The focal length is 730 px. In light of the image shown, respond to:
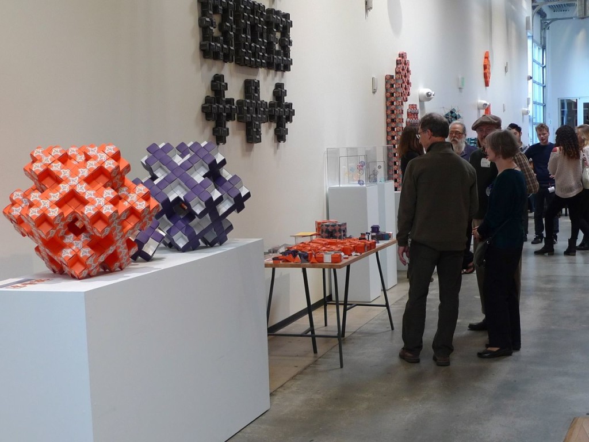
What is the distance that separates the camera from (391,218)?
7.05 m

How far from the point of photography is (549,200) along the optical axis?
1013cm

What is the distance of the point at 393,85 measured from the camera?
8195 mm

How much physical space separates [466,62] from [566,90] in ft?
38.6

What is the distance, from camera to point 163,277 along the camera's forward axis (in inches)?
110

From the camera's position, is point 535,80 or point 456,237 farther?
point 535,80

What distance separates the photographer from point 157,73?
4.11 meters

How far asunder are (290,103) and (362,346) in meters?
1.97

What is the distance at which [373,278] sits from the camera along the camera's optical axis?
648 centimetres

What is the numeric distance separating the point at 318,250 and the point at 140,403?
2.17 m

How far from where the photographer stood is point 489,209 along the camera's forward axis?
14.7ft

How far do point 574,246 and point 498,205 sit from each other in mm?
5010

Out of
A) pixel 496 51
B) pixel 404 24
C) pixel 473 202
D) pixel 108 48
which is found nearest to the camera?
pixel 108 48

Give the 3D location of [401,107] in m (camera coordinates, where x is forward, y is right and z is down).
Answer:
(8.40, 1.24, -1.31)

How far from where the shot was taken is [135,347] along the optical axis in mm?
2637

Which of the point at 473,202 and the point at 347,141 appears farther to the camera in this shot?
the point at 347,141

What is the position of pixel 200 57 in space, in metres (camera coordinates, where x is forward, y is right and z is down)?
(4.52, -0.58, -1.02)

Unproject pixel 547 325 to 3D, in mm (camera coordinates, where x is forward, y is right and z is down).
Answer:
(5406, 1879, 776)

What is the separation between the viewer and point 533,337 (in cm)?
507

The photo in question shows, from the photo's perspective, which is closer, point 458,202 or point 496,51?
point 458,202

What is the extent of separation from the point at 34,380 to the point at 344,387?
2078mm

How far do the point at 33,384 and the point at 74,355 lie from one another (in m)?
0.19

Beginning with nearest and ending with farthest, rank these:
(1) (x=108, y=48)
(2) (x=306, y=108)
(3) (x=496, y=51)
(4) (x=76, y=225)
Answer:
(4) (x=76, y=225) → (1) (x=108, y=48) → (2) (x=306, y=108) → (3) (x=496, y=51)
